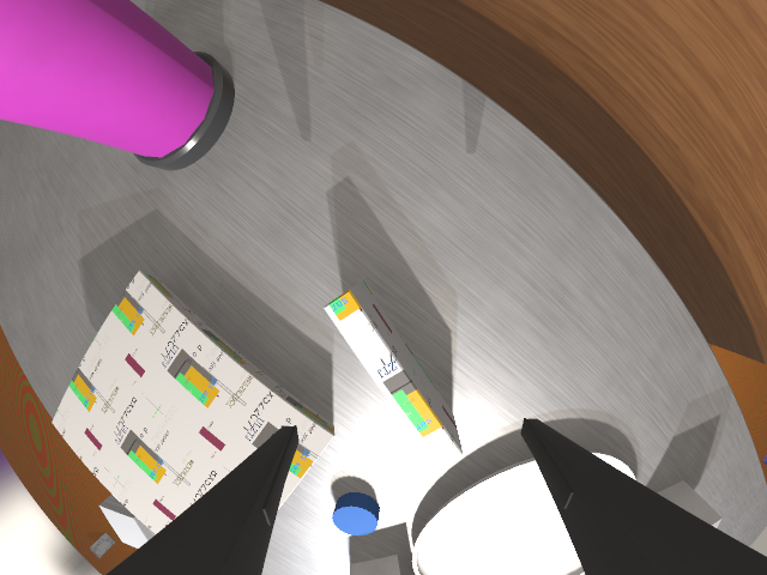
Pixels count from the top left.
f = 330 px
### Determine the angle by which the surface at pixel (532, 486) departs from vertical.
Approximately 90 deg.

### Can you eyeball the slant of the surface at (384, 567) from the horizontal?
Approximately 66 deg.

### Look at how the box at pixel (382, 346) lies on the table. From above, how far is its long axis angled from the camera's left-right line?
Approximately 56 deg.

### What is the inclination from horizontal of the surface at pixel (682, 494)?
Approximately 90 deg.

